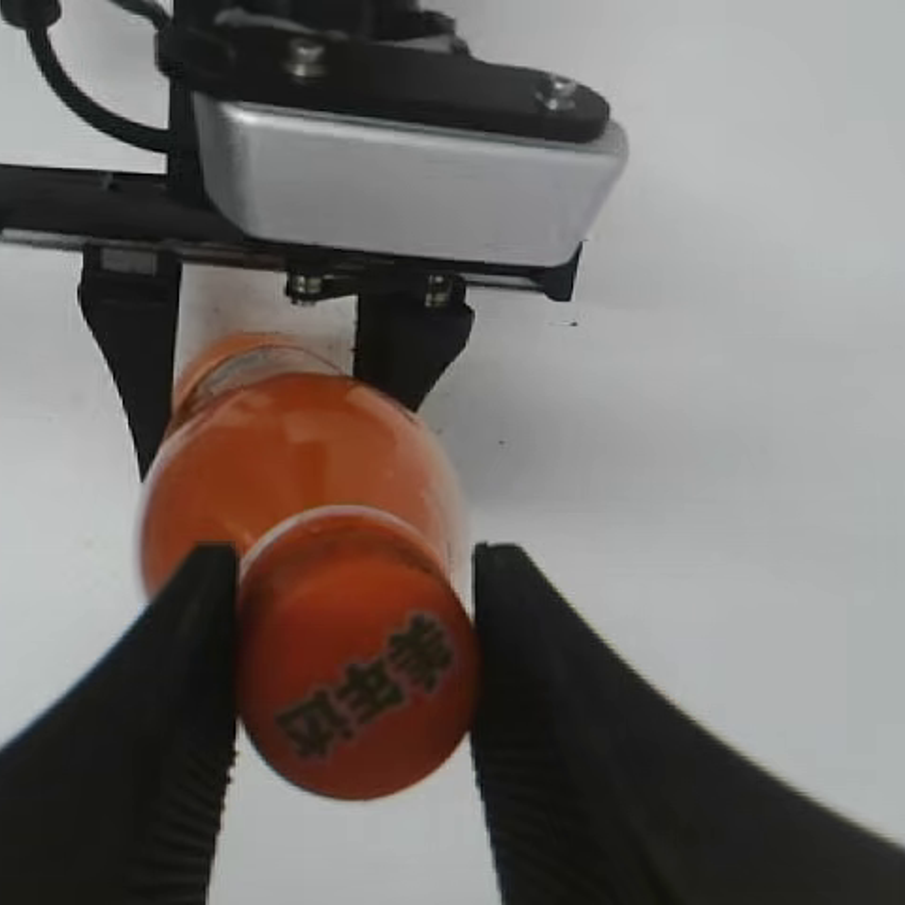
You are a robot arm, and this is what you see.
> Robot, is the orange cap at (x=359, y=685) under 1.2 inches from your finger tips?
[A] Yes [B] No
A
